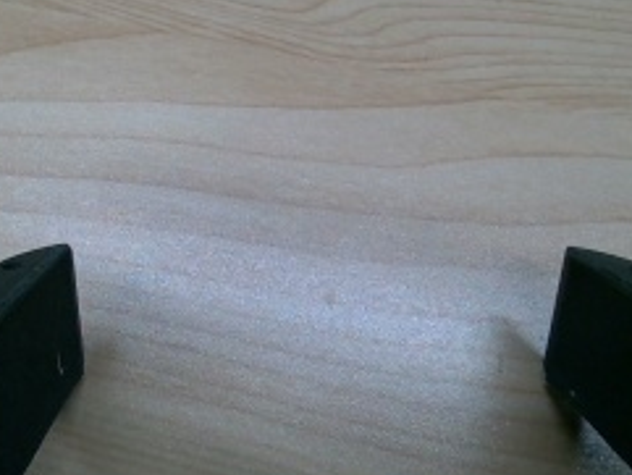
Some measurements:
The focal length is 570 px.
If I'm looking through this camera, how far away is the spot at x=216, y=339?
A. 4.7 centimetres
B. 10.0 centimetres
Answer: B
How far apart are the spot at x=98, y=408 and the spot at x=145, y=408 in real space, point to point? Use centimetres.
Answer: 0.8 centimetres
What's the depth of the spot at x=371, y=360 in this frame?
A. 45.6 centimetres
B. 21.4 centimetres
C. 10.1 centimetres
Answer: C
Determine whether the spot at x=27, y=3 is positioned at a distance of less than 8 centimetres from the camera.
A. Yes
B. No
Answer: B
